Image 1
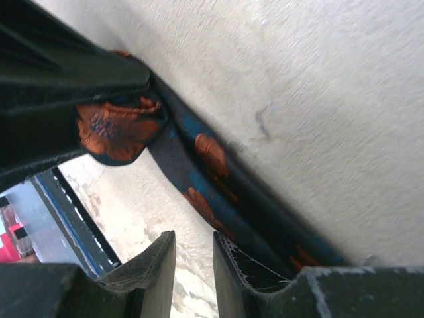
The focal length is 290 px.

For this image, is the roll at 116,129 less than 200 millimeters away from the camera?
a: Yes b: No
a
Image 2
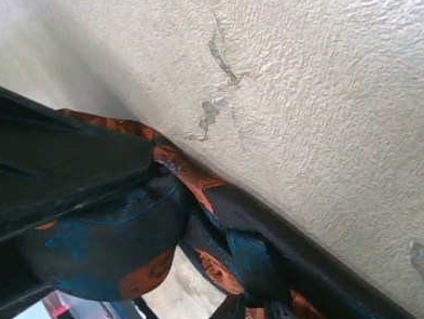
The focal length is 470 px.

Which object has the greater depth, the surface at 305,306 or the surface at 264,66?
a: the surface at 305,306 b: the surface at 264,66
a
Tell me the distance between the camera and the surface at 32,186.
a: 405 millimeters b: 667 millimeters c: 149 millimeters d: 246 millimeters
c
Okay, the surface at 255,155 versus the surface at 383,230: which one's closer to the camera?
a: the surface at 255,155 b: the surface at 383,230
b
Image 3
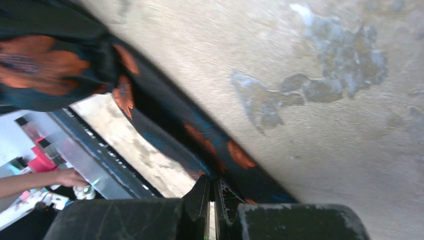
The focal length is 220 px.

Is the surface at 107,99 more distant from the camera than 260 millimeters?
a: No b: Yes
a
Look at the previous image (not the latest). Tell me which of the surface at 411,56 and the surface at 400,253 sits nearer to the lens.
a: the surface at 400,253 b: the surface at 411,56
b
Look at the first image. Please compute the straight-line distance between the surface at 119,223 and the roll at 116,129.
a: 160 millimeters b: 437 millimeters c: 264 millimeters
a
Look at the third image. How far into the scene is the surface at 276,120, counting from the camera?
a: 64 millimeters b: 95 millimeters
b
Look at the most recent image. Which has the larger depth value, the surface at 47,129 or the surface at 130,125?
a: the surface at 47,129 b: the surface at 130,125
a
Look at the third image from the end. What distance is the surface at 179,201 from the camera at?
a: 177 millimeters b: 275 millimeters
a
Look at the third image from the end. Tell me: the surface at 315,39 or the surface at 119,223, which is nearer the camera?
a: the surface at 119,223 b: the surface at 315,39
b
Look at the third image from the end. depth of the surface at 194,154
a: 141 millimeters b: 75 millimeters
a
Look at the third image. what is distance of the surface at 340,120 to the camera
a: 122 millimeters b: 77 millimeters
b
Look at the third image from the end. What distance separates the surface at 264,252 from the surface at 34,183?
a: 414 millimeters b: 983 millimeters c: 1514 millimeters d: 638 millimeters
a
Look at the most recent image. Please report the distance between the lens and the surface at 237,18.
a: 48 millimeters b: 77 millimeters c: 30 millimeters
b
